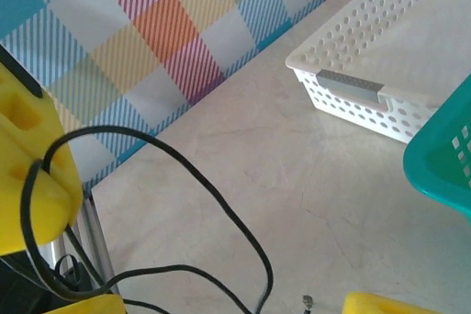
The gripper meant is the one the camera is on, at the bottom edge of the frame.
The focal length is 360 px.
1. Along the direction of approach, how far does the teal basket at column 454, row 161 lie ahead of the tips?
0.155 m
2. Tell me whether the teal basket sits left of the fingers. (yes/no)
no
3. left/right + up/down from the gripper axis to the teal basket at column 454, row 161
right 0.152 m, down 0.025 m
